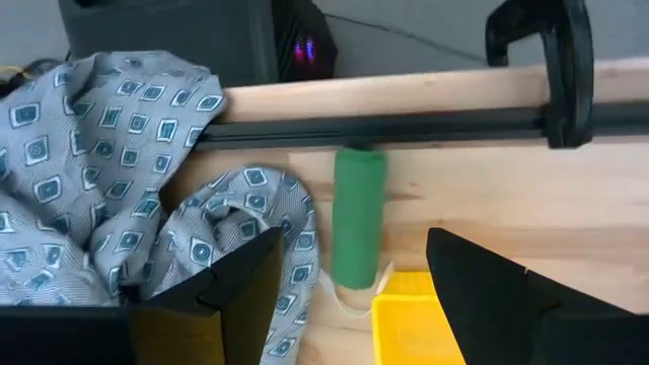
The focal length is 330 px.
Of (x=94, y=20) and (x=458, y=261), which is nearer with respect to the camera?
(x=458, y=261)

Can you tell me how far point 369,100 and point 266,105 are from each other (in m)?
0.084

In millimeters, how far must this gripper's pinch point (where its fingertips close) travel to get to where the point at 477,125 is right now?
157

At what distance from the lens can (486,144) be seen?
24.1cm

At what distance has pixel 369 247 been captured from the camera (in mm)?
247

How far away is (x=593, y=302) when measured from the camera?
0.060 meters

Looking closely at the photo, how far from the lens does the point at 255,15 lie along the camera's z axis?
58.4 centimetres

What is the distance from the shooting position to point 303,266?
0.889 feet

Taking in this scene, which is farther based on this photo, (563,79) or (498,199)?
(498,199)

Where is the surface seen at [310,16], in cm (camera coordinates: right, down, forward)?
(-3.2, -39.3, 76.9)

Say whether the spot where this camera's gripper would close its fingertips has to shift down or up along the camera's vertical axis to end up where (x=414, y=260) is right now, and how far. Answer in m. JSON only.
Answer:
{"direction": "down", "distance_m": 0.044}

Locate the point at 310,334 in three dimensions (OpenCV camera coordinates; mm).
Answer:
(-13, 145, 321)

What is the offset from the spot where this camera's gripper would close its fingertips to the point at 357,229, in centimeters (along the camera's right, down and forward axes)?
(1.3, 1.4, 13.3)

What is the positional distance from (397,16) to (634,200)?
90.7cm

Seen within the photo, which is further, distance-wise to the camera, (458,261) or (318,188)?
(318,188)

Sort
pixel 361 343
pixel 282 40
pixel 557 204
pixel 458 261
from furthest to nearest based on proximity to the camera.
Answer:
pixel 282 40
pixel 361 343
pixel 557 204
pixel 458 261

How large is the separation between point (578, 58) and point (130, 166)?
1.063 feet

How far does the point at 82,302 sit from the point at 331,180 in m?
0.189

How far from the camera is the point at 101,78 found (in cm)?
29.9

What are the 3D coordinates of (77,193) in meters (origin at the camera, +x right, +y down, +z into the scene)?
(-0.185, 0.006, 0.245)

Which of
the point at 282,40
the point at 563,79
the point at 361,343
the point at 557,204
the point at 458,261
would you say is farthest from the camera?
the point at 282,40

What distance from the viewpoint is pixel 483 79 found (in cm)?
22.9

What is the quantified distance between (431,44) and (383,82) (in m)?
0.851

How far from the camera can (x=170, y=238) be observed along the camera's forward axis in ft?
0.762

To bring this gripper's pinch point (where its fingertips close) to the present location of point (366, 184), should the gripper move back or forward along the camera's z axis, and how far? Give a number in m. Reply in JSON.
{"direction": "forward", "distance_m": 0.124}

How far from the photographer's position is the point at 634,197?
0.231 meters
